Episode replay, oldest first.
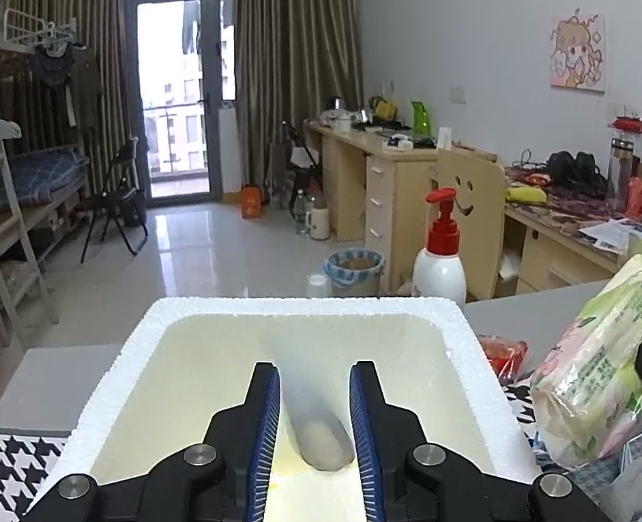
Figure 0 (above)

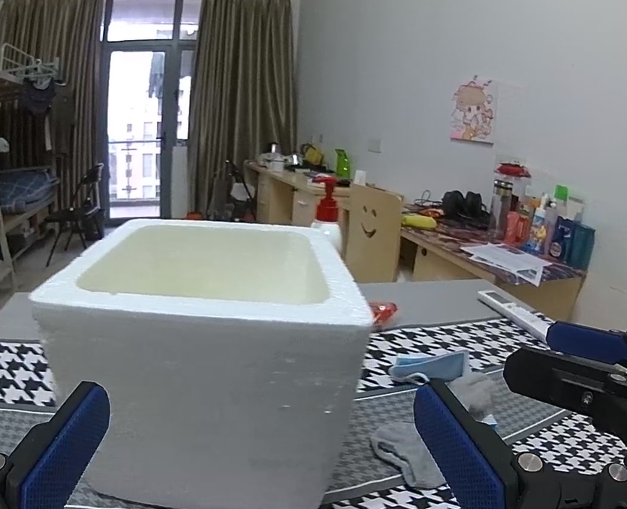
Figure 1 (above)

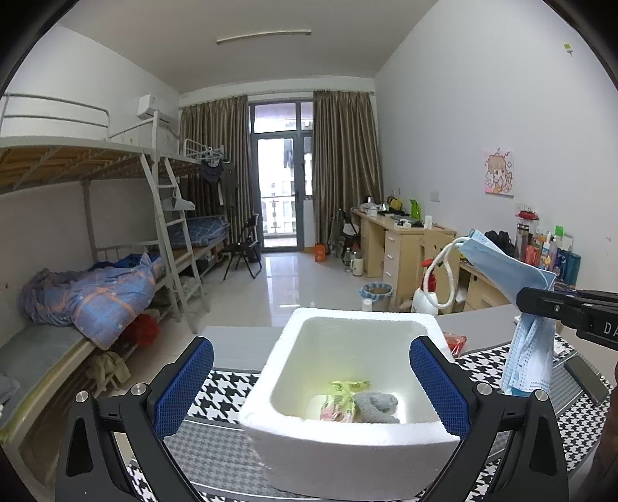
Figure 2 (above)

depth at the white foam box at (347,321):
10.7 inches
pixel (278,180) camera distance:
147.0 inches
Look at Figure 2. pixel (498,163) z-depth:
44.0 inches
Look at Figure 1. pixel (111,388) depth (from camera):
6.3 inches
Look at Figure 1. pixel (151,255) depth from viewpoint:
11.4 inches
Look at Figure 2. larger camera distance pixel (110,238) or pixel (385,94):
pixel (385,94)
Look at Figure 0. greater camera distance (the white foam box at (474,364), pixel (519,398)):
pixel (519,398)
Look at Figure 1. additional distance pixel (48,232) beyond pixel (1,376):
101.8 inches
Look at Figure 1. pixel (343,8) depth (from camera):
103.5 inches
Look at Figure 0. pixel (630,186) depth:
38.4 inches
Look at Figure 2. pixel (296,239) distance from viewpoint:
158.6 inches
